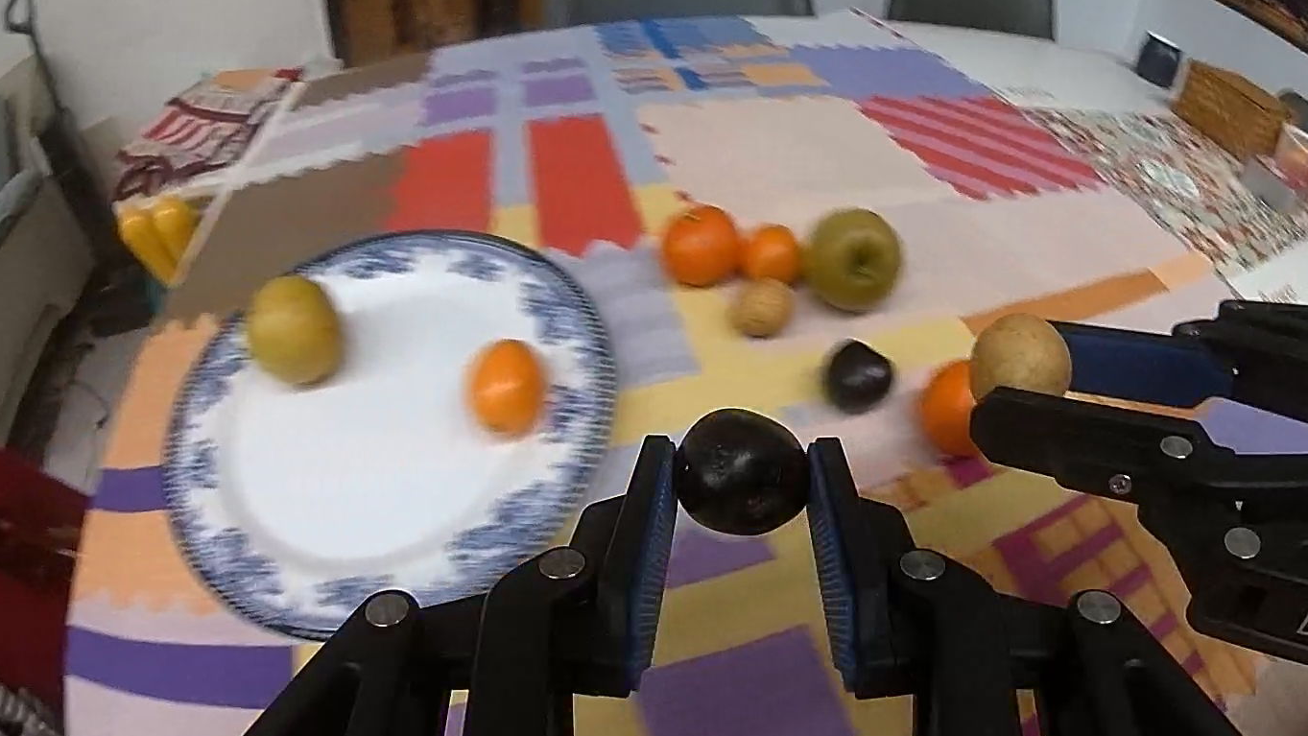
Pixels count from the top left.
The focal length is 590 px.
Operator: The yellow-green fruit at pixel (295,330) is the target. Which way does the walnut have to move in the image to reach it, right or left?
Robot: left
Operator: Which way does the wicker box at pixel (1228,105) have to go in the picture to reach the yellow-green fruit at pixel (295,330)? Up or down?
Robot: down
Operator: For the orange at pixel (947,412) to end up at the wicker box at pixel (1228,105), does it shift right or left?
Robot: right
Operator: To end up at the wicker box at pixel (1228,105), should the blue-rimmed white plate at pixel (384,488) be nudged left or right?
Robot: right
Operator: With the gripper camera view in mind, would the green apple be wider than 3 cm? Write 1 for yes and 0 for no.
Robot: 1
Operator: Quick check: is the walnut more than 4.4 cm wide? Write 1 for yes and 0 for no.
Robot: 0
Operator: Is the green apple to the right of the wicker box at pixel (1228,105) or to the left of it, in the image?
Robot: left
